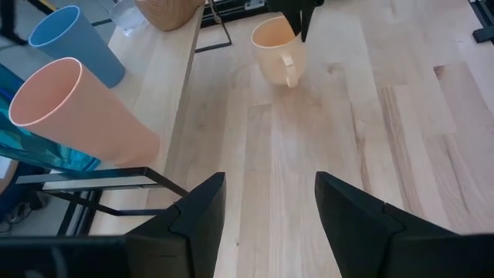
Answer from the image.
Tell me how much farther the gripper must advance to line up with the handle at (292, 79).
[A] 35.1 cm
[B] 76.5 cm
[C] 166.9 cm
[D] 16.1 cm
[A] 35.1 cm
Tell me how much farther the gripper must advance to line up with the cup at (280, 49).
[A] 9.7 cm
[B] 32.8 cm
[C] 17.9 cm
[B] 32.8 cm
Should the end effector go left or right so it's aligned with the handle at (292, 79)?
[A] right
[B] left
[A] right
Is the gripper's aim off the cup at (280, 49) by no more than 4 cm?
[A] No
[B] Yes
[A] No
